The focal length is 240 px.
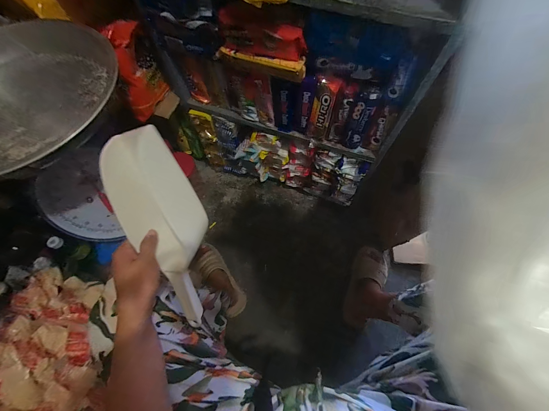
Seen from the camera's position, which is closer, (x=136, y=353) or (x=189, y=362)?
(x=136, y=353)

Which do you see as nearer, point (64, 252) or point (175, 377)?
point (175, 377)

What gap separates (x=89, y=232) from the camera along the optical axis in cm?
53.2

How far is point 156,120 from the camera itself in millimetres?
658

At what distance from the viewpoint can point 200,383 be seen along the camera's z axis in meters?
0.319

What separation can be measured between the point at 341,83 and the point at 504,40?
0.251 metres

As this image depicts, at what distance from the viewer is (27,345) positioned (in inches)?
19.05

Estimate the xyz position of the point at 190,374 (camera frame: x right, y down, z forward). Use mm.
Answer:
(-111, 221, 314)

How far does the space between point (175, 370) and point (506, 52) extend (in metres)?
0.676

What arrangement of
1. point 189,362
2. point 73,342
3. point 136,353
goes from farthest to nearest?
1. point 73,342
2. point 189,362
3. point 136,353

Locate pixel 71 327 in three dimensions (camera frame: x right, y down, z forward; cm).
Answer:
(-42.8, 25.7, 50.5)

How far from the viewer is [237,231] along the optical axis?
86.6 centimetres

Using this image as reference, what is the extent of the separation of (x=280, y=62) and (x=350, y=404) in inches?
21.43

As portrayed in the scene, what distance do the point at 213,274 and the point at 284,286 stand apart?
0.790 feet

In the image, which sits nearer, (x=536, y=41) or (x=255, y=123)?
(x=536, y=41)

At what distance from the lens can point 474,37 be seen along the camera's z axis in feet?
1.341

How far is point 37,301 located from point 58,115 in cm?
41.7

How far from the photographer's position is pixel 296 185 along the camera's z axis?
86.5 centimetres

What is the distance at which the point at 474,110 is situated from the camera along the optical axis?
0.426 meters

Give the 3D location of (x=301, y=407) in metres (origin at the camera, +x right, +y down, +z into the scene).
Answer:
(0.034, 0.254, 0.301)

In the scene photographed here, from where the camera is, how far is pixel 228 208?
2.950 ft

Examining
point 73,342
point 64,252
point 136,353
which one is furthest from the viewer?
point 64,252

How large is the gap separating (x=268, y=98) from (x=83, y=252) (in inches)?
29.22
